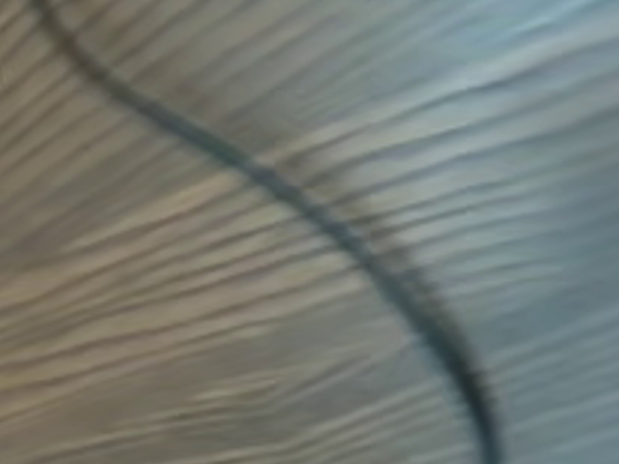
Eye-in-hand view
Q: From this vantage point, how far off is the point at x=243, y=211?
A: 21.9 cm B: 32.2 cm
A: B
Q: Depth-wise, which is further back, the point at x=321, y=64 or the point at x=49, y=264?
A: the point at x=321, y=64 B: the point at x=49, y=264
A: B
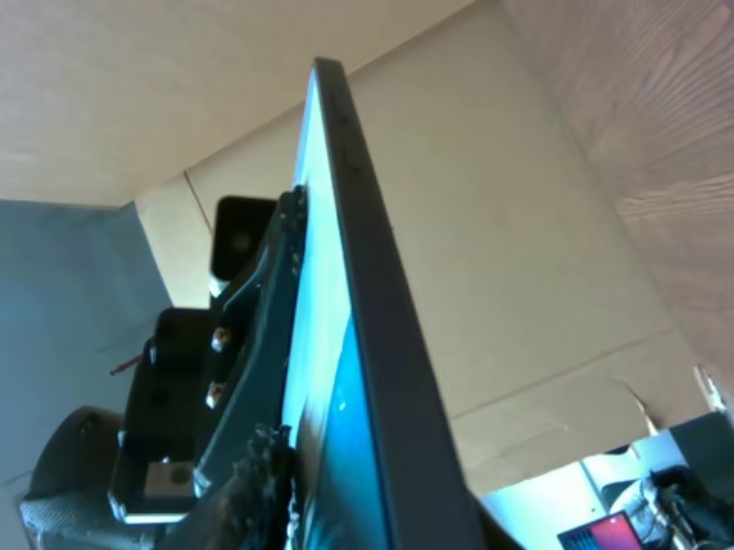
Q: From this vantage point, how far off is the point at x=190, y=272?
A: 166.0 cm B: 305.7 cm C: 563.2 cm D: 90.1 cm
A: D
Q: Depth-wise, which is further back, the point at x=435, y=315 or the point at x=121, y=342?
A: the point at x=121, y=342 B: the point at x=435, y=315
A: A
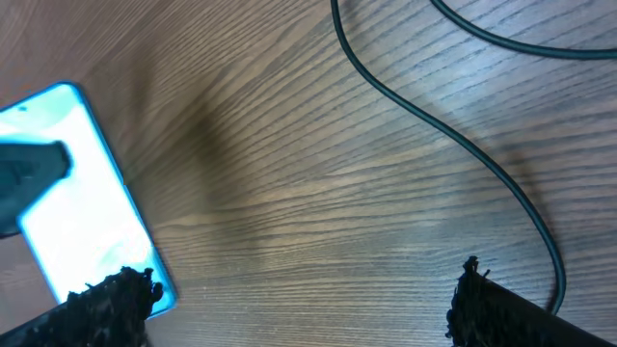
Q: From this vantage point, how far off is the point at x=364, y=178?
A: 12.1 cm B: 46.2 cm C: 23.6 cm D: 90.4 cm
A: C
Q: Depth-wise, which is further back, the point at x=484, y=302 or the point at x=208, y=15?
A: the point at x=484, y=302 B: the point at x=208, y=15
A: B
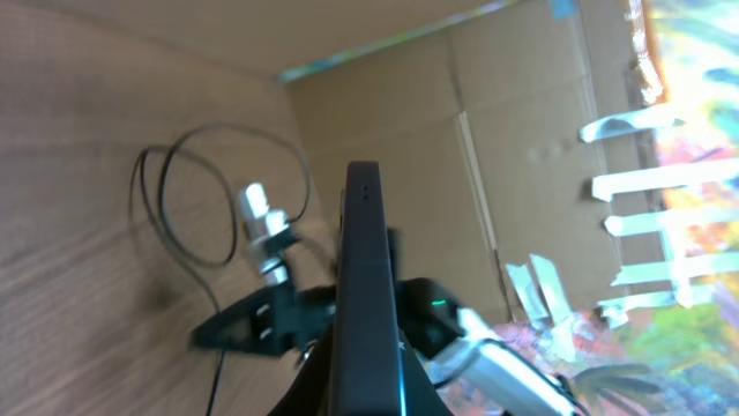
Q: From this vantage point, how far off is the point at x=43, y=53?
A: 146.0 cm B: 20.8 cm C: 76.3 cm D: 39.9 cm
A: D
Q: Depth-wise, which is further back, the point at x=431, y=99 or the point at x=95, y=348?
A: the point at x=431, y=99 B: the point at x=95, y=348
A: A
